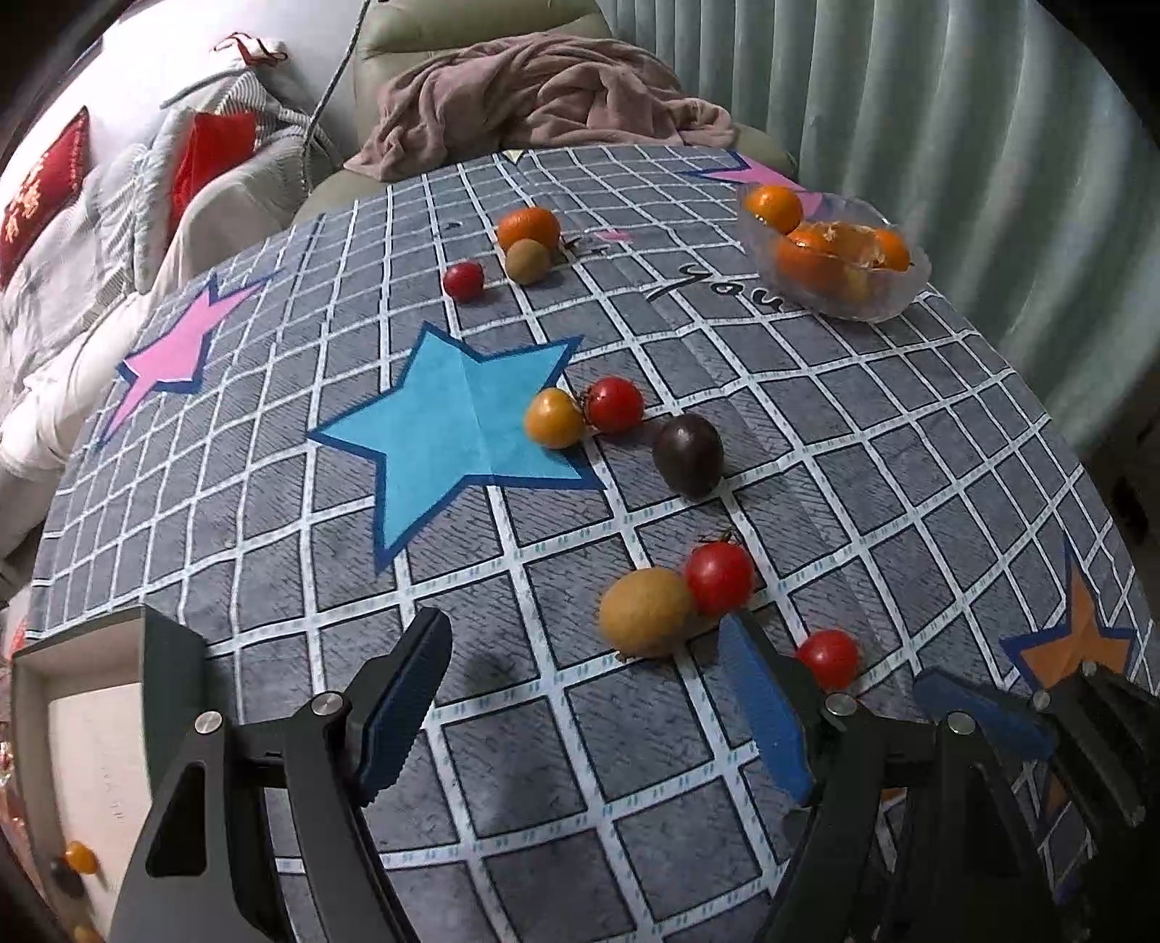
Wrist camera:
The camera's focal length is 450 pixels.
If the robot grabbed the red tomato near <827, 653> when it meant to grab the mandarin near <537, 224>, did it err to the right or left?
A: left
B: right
B
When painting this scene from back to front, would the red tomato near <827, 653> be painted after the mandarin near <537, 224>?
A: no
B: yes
B
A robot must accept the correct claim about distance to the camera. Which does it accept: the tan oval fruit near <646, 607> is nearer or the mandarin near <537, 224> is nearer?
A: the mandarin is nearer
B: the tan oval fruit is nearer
B
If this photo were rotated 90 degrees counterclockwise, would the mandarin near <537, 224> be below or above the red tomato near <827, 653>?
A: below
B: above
A
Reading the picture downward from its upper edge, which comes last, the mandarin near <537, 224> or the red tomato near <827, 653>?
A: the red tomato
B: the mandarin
A
